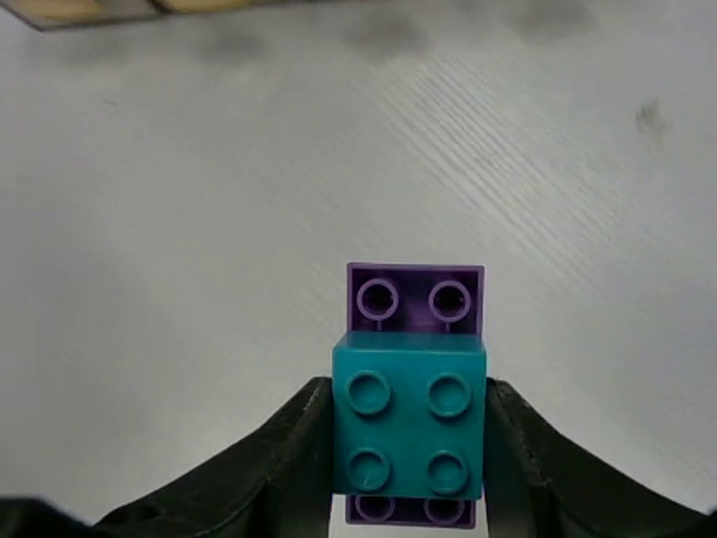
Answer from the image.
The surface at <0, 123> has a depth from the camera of 14.8in.
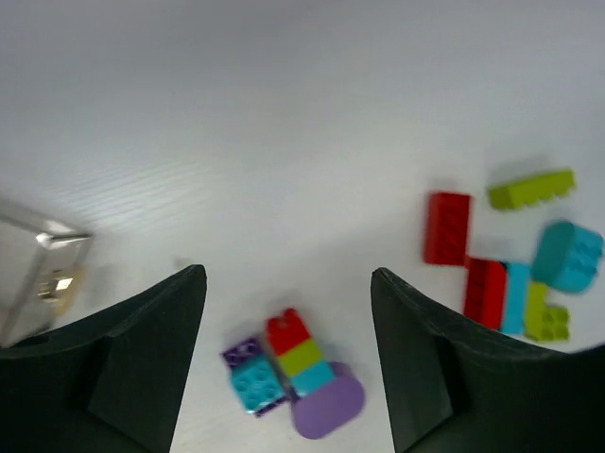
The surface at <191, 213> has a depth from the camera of 12.0in.
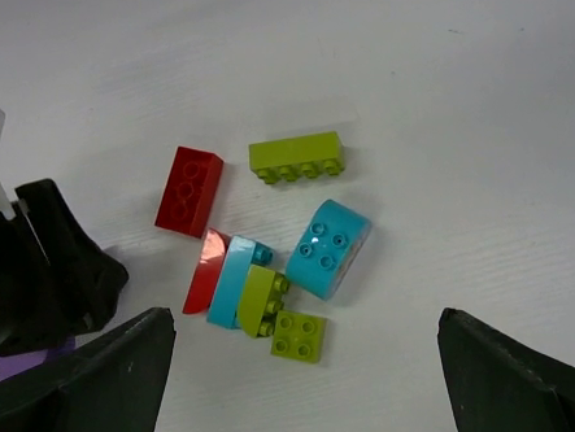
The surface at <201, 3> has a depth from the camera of 17.2in.
